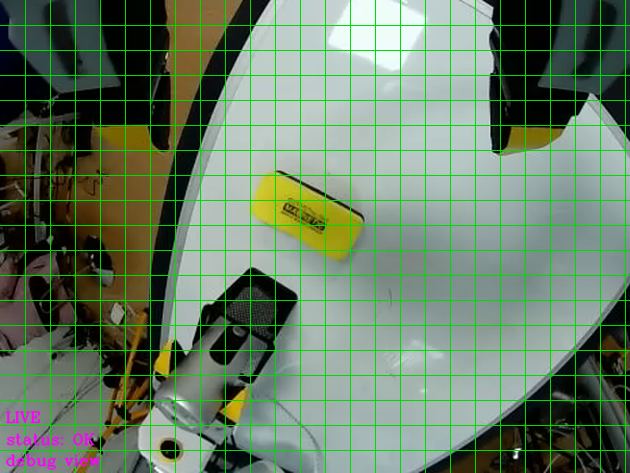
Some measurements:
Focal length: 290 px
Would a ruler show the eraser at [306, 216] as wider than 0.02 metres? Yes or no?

yes

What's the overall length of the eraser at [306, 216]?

0.111 metres

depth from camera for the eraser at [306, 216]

0.274 metres

